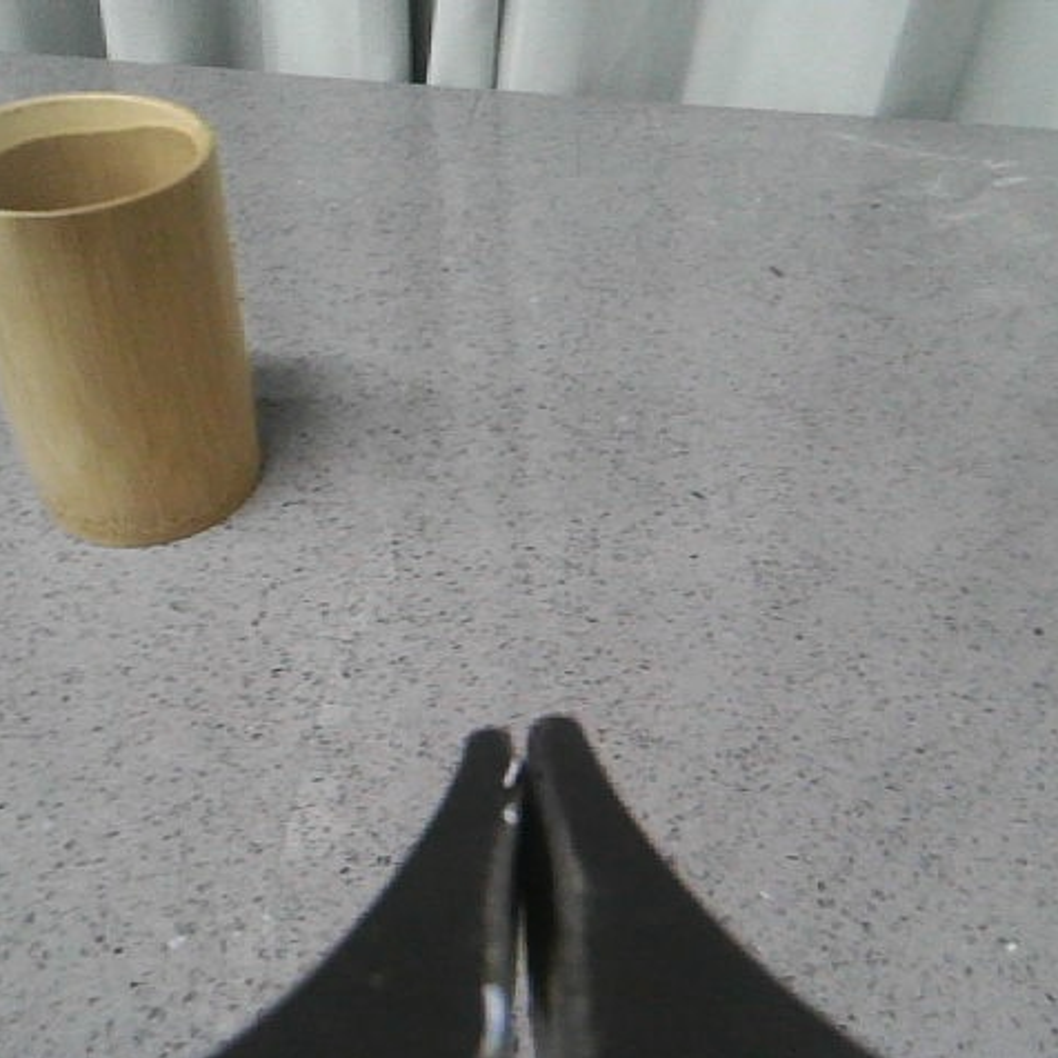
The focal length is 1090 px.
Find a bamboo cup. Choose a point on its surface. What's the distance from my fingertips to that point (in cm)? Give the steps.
Where the fingertips would meet: at (550, 807), depth ≈ 11.7 cm
Bamboo cup: at (56, 294), depth ≈ 30.7 cm
Ahead = object depth - fingertip depth = 30.7 - 11.7 = 19.0 cm
Right of the fingertips ≈ -13.3 cm
Down from the fingertips ≈ -9.1 cm
Straight-line distance = sqrt(ahead^2 + right^2 + down^2) = sqrt(19.0^2 + (-13.3)^2 + (-9.1)^2) = 24.9 cm
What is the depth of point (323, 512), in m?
0.398
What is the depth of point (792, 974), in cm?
28.2
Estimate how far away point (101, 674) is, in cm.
34.1
